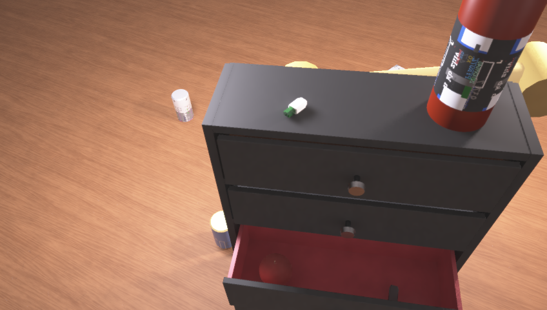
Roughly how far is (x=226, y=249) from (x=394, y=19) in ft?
4.837

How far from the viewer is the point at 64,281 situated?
1.196 m

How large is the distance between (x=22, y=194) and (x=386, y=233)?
128.3 centimetres

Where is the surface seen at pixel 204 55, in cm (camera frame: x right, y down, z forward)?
(-33.0, -47.4, 190.4)

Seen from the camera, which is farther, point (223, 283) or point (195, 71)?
point (195, 71)

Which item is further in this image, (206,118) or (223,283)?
(223,283)

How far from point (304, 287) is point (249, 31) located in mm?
1479

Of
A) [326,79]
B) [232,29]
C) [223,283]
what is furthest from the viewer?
[232,29]

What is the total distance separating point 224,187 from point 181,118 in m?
0.925

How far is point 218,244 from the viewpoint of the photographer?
1228mm

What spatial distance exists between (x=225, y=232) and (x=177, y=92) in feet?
2.129

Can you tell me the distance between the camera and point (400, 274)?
2.848ft

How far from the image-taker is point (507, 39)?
0.467m

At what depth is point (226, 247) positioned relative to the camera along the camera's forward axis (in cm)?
123.1

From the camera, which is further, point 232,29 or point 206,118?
point 232,29

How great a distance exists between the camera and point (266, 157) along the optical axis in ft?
2.079

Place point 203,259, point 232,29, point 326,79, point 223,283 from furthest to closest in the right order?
point 232,29 → point 203,259 → point 223,283 → point 326,79

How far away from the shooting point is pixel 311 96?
0.649 m

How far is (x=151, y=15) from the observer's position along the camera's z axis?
2154mm

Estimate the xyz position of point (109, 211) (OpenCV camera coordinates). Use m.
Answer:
(-0.551, 0.190, 1.351)

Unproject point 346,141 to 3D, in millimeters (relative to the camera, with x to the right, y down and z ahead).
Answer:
(109, -20, 595)

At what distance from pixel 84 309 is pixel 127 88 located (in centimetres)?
96.8

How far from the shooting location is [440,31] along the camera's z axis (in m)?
1.953
